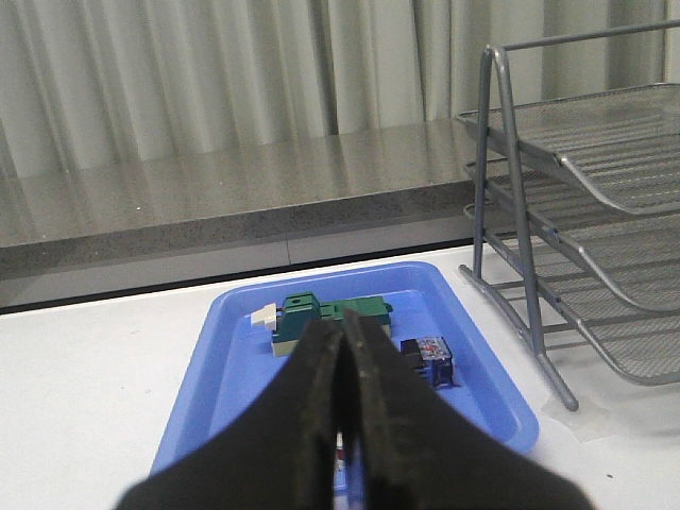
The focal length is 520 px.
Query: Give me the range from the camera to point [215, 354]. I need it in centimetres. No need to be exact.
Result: About 51 cm.
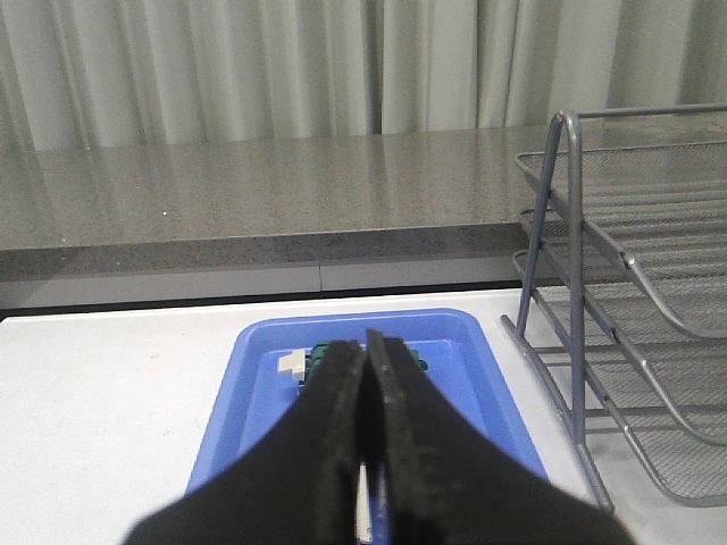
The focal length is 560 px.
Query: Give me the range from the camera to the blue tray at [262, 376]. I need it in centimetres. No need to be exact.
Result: About 58 cm.
